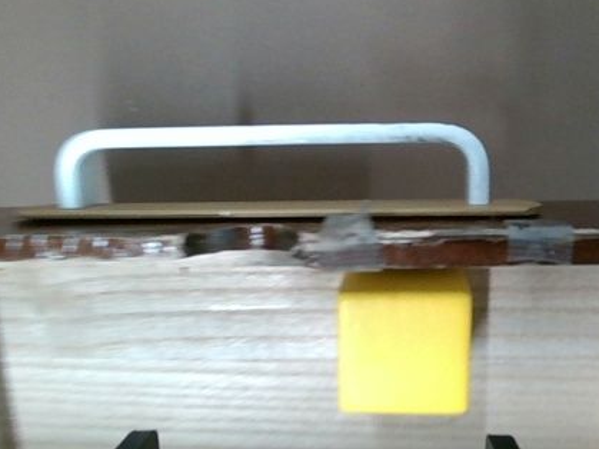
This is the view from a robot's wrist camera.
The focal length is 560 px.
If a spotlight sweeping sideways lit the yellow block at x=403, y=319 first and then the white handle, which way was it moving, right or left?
left
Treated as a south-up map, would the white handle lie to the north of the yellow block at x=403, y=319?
no
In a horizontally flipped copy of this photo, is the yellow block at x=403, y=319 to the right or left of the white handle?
left
